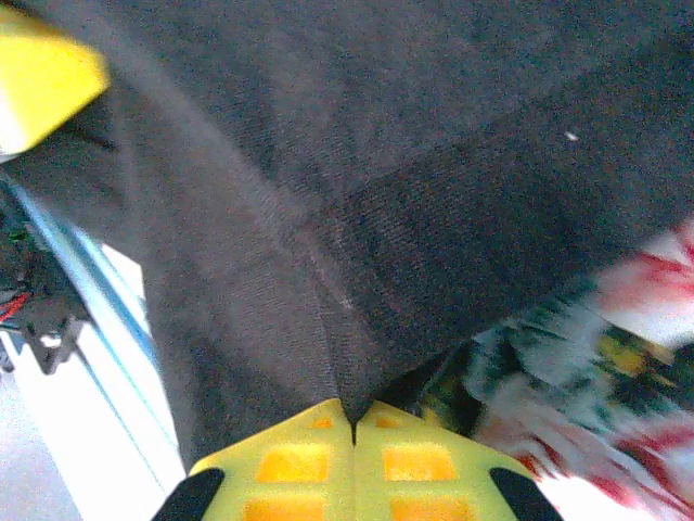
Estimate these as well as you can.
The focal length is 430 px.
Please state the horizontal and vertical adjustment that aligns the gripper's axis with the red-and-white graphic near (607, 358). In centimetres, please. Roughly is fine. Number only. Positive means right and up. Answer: [+5, +1]
